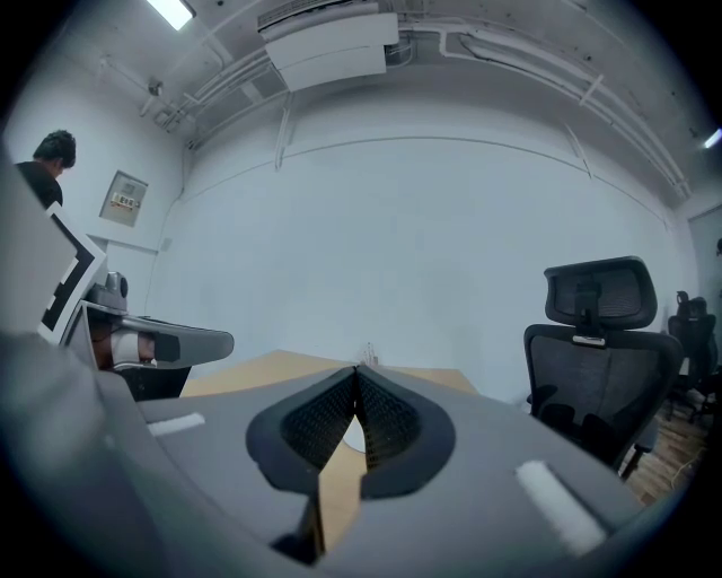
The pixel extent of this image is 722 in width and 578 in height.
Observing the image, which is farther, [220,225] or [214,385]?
[220,225]

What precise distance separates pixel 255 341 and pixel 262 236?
28.17 inches

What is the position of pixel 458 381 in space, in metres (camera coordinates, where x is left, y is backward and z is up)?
(-0.410, -0.601, -0.396)

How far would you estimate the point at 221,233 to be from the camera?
1203 millimetres

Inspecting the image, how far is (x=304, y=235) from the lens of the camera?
0.980 m

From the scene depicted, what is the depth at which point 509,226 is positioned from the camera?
28.24 inches

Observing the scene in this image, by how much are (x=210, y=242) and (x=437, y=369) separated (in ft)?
6.524

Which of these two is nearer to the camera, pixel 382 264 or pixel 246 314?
pixel 382 264

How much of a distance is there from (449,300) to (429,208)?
49.3 cm

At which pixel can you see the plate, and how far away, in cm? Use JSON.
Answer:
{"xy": [352, 439], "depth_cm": 32.3}

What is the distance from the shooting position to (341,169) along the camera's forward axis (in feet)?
3.190

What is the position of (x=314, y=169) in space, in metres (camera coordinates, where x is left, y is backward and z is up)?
(0.319, -1.024, 0.803)

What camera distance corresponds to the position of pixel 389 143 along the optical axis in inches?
35.97

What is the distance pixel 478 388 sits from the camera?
68.6cm

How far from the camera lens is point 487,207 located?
2.467 ft

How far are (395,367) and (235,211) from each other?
65.00 inches

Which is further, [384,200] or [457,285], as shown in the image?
[384,200]

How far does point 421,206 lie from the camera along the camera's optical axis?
83.6 centimetres
